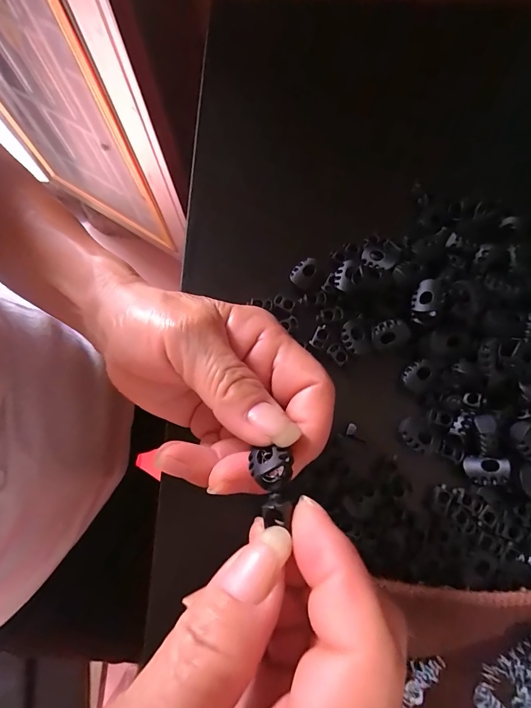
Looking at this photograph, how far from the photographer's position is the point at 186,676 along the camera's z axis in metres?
0.09

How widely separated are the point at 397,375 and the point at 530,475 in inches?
3.23

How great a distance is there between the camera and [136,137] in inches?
21.36

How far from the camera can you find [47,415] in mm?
281

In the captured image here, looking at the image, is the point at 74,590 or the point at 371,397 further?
the point at 74,590

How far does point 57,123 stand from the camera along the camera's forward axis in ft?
2.23

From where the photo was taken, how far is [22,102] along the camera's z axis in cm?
68.1

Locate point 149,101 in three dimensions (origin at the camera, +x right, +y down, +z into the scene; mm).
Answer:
(-146, -320, 468)

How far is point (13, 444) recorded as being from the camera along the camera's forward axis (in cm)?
26.1

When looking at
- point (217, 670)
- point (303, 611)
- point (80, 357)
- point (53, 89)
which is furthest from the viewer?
point (53, 89)

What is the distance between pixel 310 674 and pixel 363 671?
0.48 inches

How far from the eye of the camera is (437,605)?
17.8 centimetres

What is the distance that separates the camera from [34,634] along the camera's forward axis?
0.37m

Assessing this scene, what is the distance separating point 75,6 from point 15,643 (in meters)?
0.66

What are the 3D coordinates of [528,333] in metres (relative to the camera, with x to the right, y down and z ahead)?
(0.133, -0.010, 0.187)

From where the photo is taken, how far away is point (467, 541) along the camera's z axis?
0.19 m

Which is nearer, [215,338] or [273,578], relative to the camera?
[273,578]

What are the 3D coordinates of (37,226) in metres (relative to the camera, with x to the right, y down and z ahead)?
(-0.139, -0.078, 0.226)

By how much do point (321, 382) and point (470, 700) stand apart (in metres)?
0.17

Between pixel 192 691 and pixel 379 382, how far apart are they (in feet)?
0.55

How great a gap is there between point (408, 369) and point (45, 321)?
306 millimetres

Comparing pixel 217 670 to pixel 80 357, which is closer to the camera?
pixel 217 670

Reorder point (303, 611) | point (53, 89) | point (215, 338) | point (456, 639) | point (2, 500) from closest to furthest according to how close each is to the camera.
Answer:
point (303, 611) → point (215, 338) → point (456, 639) → point (2, 500) → point (53, 89)
